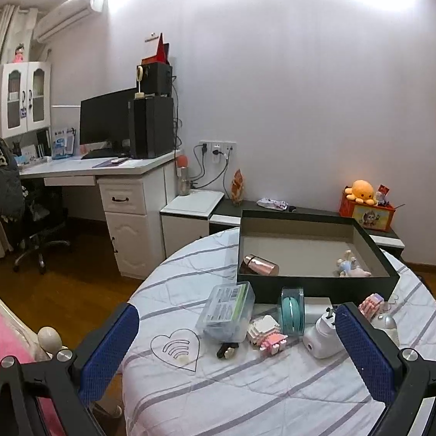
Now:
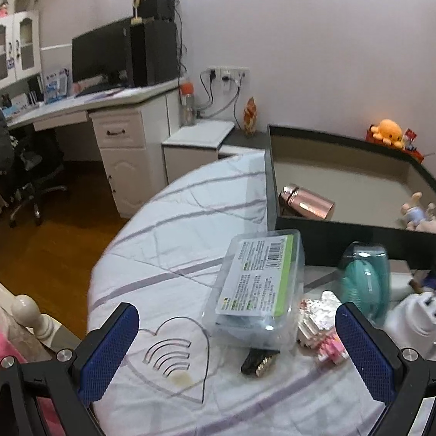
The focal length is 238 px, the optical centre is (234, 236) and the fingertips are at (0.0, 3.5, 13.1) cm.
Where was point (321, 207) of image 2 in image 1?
[267, 268]
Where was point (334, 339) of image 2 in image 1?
[269, 339]
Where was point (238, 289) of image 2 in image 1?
[214, 311]
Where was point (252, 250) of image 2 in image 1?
[223, 293]
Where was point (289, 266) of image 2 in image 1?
[241, 299]
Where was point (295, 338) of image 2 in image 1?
[245, 337]
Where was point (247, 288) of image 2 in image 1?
[219, 310]
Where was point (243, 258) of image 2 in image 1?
[218, 296]
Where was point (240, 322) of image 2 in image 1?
[216, 329]
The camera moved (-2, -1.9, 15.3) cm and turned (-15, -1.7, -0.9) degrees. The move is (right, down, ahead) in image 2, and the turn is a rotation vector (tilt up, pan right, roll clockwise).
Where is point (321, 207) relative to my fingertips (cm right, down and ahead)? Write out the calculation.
In image 1: (267, 268)
Lens distortion: too large to triangulate
Estimated depth ≈ 21.3 cm
Right of the camera ≈ 8.2 cm
Down from the camera ≈ -2.7 cm
From the fingertips = (right, down, depth) − fingertips = (8.2, -2.7, 21.3) − (0.0, 3.5, 13.1) = (8.2, -6.2, 8.2) cm
Between the fingers? no
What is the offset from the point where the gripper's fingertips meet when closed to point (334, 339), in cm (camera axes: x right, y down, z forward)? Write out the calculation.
In image 1: (269, 339)
Lens distortion: large, but it has little effect on this depth
With the camera's turn undone = (269, 339) rotated by (15, 1.7, 0.9) degrees = (272, 272)
Parallax in y = 272 − 339 = -67 px
Pixels from centre = 272 − 236 = 36 px
Depth = (focal length × move down − pixels from centre × move ahead) / parallax = (238 × (-1.9) − 36 × 15.3) / (-67) = (-452.2 − 550.8) / (-67) = -1003 / (-67) = 15.0 cm
Right of the camera ≈ 7.2 cm
Down from the camera ≈ 7.6 cm
From the fingertips = (right, down, depth) − fingertips = (7.2, 7.6, 15.0) − (0.0, 3.5, 13.1) = (7.2, 4.1, 1.9) cm
Between the fingers? no
